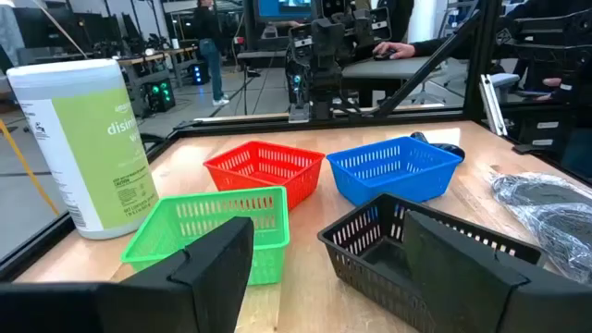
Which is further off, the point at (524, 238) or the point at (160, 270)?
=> the point at (524, 238)
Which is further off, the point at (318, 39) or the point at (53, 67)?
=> the point at (318, 39)
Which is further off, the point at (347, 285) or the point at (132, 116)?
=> the point at (132, 116)
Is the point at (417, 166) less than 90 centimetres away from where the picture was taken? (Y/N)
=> Y
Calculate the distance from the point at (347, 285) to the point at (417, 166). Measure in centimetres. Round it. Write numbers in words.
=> twenty-six centimetres
